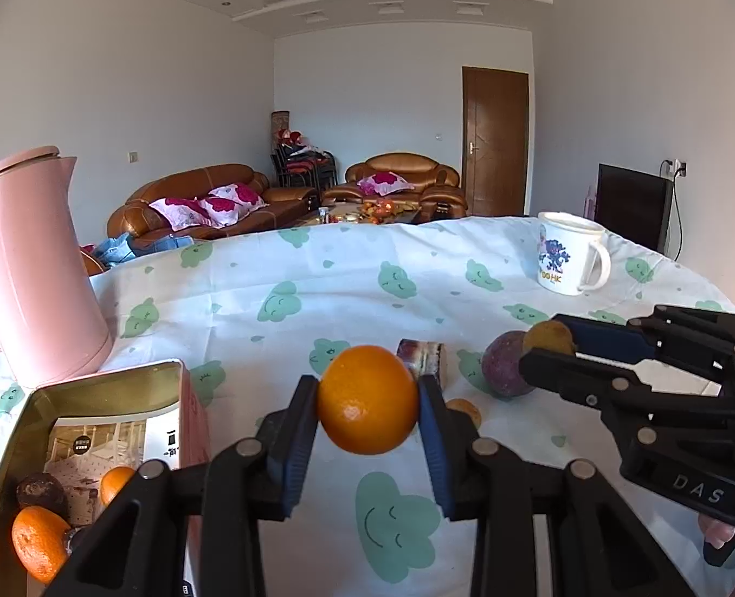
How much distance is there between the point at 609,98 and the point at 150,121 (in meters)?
3.887

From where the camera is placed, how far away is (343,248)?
0.424 meters

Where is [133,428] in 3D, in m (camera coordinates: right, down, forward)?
(-0.175, 0.097, 0.188)

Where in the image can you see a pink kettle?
(25, 272)

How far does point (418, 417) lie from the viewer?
0.350ft

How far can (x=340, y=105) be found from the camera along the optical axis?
3858 mm

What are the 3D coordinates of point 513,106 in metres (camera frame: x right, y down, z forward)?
(1.864, -2.467, 3.438)

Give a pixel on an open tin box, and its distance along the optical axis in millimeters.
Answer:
(106, 391), 178 millimeters

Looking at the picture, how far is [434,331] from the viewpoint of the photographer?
0.316 m

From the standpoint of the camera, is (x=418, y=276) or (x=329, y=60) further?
(x=329, y=60)

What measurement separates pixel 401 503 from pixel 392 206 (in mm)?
2108

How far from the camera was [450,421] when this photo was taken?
8.8cm

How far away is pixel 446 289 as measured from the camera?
1.338ft

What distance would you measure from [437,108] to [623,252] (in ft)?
13.167

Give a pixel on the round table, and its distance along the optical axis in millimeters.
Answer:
(323, 266), 410 millimeters

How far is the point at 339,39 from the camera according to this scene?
345.4cm

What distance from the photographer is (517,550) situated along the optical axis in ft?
0.141

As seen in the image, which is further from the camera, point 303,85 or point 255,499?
point 303,85

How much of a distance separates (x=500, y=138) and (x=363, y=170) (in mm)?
1839

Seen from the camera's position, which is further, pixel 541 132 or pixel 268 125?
pixel 268 125
